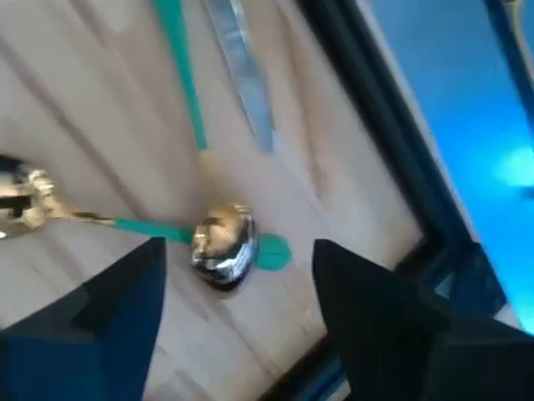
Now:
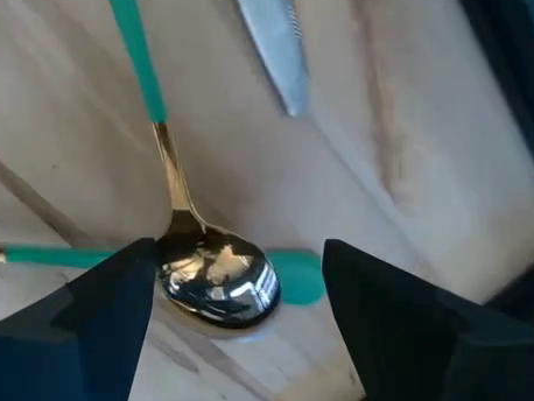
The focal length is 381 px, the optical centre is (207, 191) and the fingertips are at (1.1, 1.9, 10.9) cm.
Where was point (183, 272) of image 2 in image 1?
[198, 247]
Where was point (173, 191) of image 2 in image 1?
[206, 193]
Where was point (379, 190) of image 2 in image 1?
[317, 202]
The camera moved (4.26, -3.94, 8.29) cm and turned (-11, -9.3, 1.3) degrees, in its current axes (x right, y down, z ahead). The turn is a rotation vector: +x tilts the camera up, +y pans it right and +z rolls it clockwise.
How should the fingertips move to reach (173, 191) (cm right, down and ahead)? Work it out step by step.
Same point in image 1: (206, 193)
Lens distortion: small
Corrected for the turn = (206, 193) rotated by (11, 9.3, -1.3) degrees = (268, 118)
Parallax in x = 268 - 173 = 95 px
Pixels from centre = 268 - 207 = 61 px
Depth = (focal length * move right - pixels from centre * move ahead) / parallax = (381 * 4.26 - 61 * 8.29) / 95 = (1623.06 - 505.69) / 95 = 1117.37 / 95 = 11.8 cm
Right of the camera = (x - centre x) * depth / focal length = (173 - 207) * 11.8 / 381 = -1.1 cm
Down from the camera = (y - centre y) * depth / focal length = (191 - 191) * 11.8 / 381 = 0.0 cm
From the fingertips = (right, down, depth) - fingertips = (-1.1, 0.0, 11.8) - (1.1, 1.9, 10.9) = (-2.2, -1.9, 0.9) cm
Between the fingers? maybe
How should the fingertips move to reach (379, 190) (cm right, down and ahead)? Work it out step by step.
Same point in image 1: (317, 202)
Lens distortion: small
Corrected for the turn = (317, 202) rotated by (11, 9.3, -1.3) degrees = (390, 123)
Parallax in y = 123 - 190 = -67 px
Pixels from centre = 123 - 191 = -68 px
Depth = (focal length * move down - pixels from centre * move ahead) / parallax = (381 * (-3.94) - (-68) * 8.29) / (-67) = (-1501.14 - (-563.72)) / (-67) = -937.42 / (-67) = 14.0 cm
Right of the camera = (x - centre x) * depth / focal length = (379 - 207) * 14.0 / 381 = 6.3 cm
Down from the camera = (y - centre y) * depth / focal length = (190 - 191) * 14.0 / 381 = 0.0 cm
From the fingertips = (right, down, depth) - fingertips = (6.3, 0.0, 14.0) - (1.1, 1.9, 10.9) = (5.2, -1.9, 3.1) cm
Between the fingers? no
